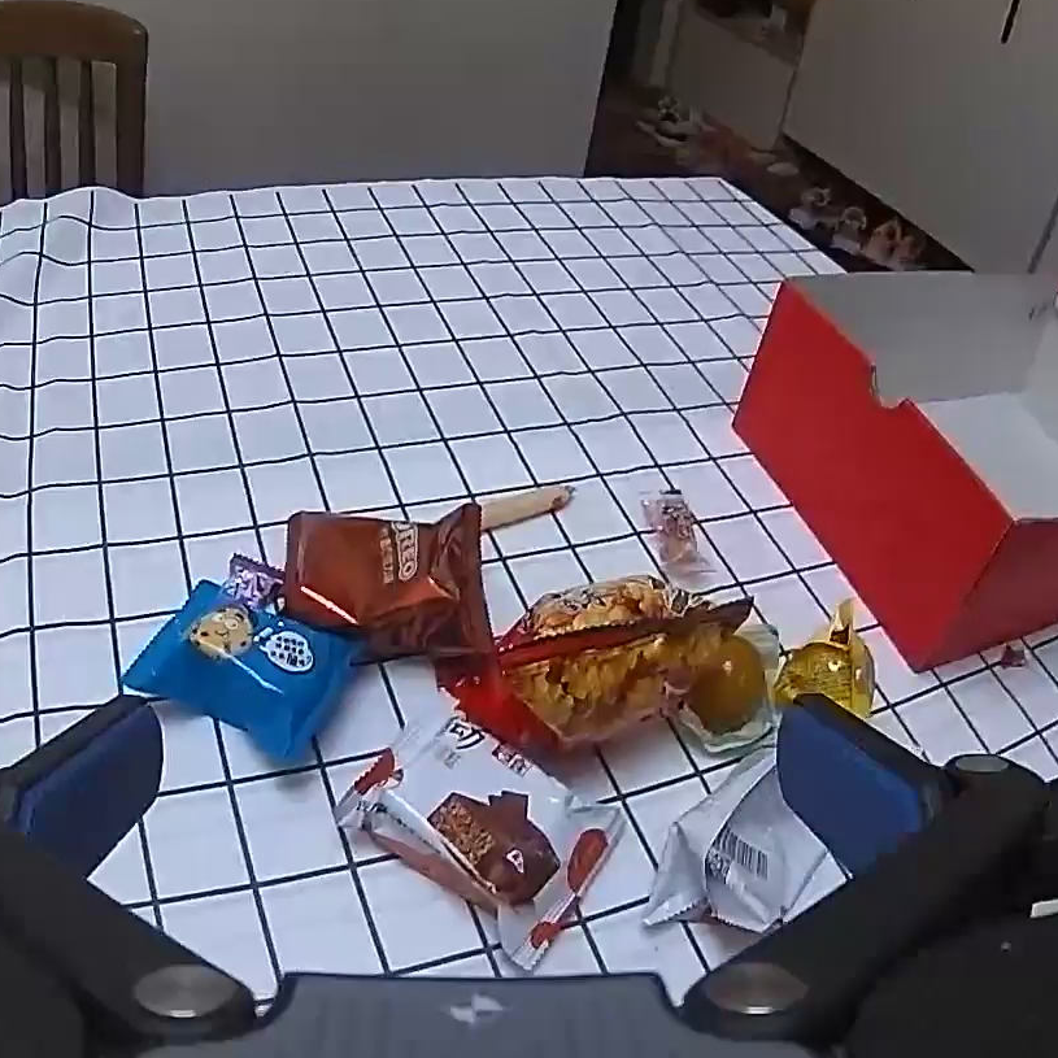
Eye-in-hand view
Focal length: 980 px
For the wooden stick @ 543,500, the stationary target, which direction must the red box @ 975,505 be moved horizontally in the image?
Left
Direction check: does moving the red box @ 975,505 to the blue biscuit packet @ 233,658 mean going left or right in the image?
Left
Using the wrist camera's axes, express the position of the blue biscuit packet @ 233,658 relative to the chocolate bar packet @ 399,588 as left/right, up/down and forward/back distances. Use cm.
Left 6.1 centimeters, then down 2.4 centimeters, then back 3.4 centimeters
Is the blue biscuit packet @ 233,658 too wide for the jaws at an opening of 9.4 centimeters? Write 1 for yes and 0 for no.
0
